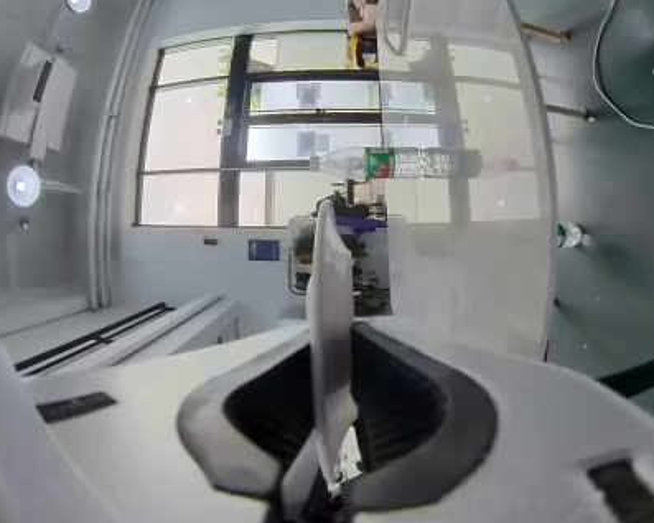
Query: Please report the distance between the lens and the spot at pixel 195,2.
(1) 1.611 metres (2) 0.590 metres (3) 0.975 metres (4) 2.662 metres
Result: (4)
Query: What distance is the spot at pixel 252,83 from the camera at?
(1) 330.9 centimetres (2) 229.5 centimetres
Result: (1)
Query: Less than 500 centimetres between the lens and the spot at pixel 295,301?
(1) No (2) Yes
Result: (2)
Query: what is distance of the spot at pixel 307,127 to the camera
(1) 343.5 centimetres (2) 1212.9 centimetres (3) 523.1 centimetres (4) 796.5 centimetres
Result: (1)
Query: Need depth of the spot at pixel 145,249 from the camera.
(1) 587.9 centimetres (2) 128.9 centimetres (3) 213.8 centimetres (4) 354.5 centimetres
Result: (4)
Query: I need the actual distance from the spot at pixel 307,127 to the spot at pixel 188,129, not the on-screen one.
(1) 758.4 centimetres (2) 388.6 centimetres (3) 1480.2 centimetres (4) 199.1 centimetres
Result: (4)
